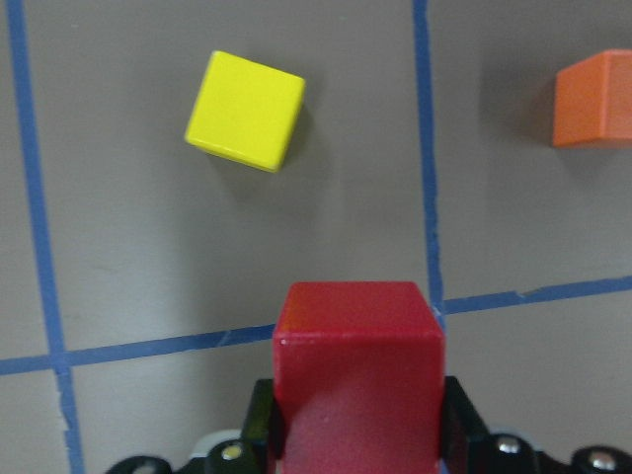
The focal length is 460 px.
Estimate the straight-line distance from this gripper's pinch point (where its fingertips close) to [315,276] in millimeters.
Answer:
141

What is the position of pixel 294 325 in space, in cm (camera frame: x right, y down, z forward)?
(-0.7, 2.6, 13.8)

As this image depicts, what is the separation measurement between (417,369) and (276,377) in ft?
0.136

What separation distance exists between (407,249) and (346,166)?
0.220 feet

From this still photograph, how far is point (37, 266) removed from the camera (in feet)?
0.937

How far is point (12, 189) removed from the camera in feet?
0.922

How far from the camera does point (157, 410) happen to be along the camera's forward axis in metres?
0.298

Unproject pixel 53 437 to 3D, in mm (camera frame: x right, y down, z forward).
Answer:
(-171, 129, 295)

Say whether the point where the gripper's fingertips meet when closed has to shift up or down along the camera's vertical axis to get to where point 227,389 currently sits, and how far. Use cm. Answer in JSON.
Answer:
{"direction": "down", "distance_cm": 4.1}

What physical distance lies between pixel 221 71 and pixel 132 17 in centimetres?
9.0

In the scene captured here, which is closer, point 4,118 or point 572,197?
point 4,118

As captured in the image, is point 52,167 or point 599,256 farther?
point 599,256

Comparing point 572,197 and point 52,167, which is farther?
point 572,197

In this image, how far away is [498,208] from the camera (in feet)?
0.986

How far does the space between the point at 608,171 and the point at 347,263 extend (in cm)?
18.4

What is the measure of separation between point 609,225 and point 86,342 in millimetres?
351

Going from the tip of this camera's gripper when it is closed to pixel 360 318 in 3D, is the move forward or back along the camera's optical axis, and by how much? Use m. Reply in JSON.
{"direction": "back", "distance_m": 0.019}

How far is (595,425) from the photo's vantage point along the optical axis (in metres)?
0.318

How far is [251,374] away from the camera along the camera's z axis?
0.983ft

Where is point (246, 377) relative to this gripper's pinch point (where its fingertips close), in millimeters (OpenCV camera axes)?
(-60, 33, 139)

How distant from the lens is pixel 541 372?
312mm

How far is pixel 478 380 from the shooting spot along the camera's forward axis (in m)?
0.309

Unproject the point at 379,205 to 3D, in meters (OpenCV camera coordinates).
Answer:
(0.039, -0.021, 0.296)

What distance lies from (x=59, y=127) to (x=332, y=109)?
168mm

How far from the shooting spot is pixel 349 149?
11.47 inches
